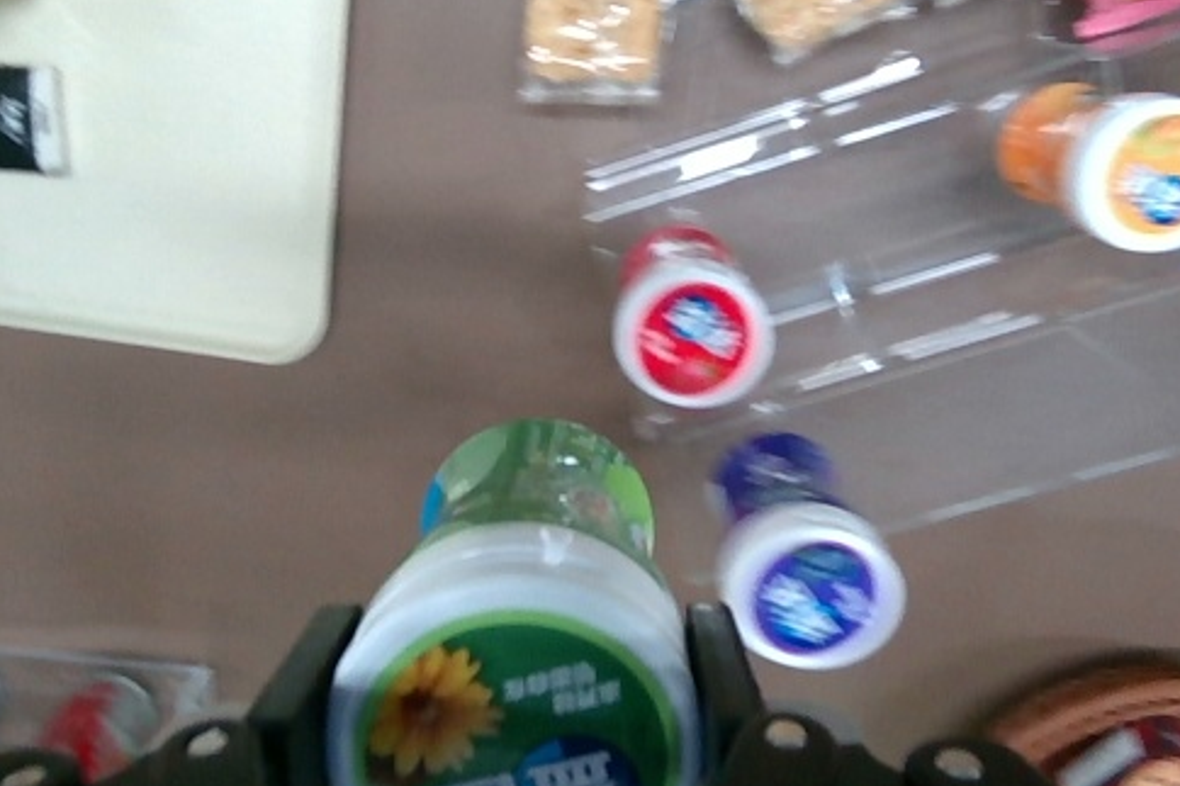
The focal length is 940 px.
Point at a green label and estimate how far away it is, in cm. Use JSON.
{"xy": [517, 740], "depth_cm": 13.1}
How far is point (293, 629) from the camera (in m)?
0.59
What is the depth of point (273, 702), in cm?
11.7
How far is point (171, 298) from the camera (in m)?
0.52
